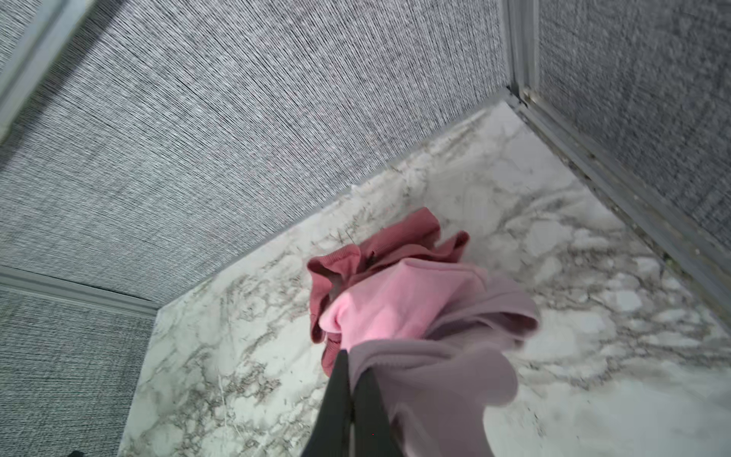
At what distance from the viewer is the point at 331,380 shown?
76 millimetres

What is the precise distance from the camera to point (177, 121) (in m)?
0.46

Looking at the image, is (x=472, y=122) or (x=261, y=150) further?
(x=261, y=150)

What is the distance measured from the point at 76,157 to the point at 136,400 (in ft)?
1.96

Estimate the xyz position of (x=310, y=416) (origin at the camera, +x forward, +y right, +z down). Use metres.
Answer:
(0.406, -0.072, 0.293)

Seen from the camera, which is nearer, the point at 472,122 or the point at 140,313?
the point at 472,122

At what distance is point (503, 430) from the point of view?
28.1cm

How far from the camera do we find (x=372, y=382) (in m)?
0.07

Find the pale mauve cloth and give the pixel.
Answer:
(446,380)

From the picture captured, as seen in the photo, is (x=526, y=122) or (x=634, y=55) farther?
(x=526, y=122)

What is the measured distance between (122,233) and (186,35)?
1.647 ft

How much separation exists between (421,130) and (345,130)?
162 millimetres

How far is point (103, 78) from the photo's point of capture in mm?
389

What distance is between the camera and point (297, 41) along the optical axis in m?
0.40

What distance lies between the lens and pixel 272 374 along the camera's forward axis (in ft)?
1.58

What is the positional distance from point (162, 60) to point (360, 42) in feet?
1.00

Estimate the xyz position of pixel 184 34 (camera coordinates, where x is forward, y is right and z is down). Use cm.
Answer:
(36.9, -24.6, -25.1)

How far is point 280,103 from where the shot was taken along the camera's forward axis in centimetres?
46.4
